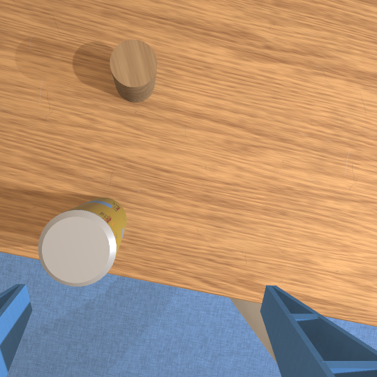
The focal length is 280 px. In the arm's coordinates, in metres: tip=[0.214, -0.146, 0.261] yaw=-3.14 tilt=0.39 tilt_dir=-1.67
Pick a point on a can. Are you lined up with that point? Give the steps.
Can: pixel (82, 242)
Spot straight below the gripper: (143, 213)
Error right in the image ≈ -0.041 m
Error up in the image ≈ -0.002 m
Image right, in the arm's axes = (cos(yaw), sin(yaw)) = (cos(-3.14), sin(-3.14)) = (-1.000, -0.002)
Image up, in the arm's axes = (-sin(yaw), cos(yaw)) = (0.002, -1.000)
Move = error right × image right + error up × image up = -0.041 × (-1.000, -0.002) + (-0.002) × (0.002, -1.000) = (0.041, 0.002) m
Goal = tip + move = (0.214, -0.146) + (0.041, 0.002) = (0.255, -0.144) m
Length of the move = √(0.041² + 0.002²) = 0.041 m
Lined up (within 0.02 m)? 0.041 ≥ 0.02, so no
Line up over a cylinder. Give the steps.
Cylinder: pixel (134, 70)
Spot straight below the gripper: (143, 213)
Error right in the image ≈ -0.010 m
Error up in the image ≈ 0.143 m
Image right, in the arm's axes = (cos(yaw), sin(yaw)) = (cos(-3.14), sin(-3.14)) = (-1.000, -0.002)
Image up, in the arm's axes = (-sin(yaw), cos(yaw)) = (0.002, -1.000)
Move = error right × image right + error up × image up = -0.010 × (-1.000, -0.002) + 0.143 × (0.002, -1.000) = (0.010, -0.143) m
Goal = tip + move = (0.214, -0.146) + (0.010, -0.143) = (0.224, -0.289) m
Length of the move = √(0.010² + (-0.143)²) = 0.143 m
Lined up before moving (within 0.02 m)? 0.143 ≥ 0.02, so no
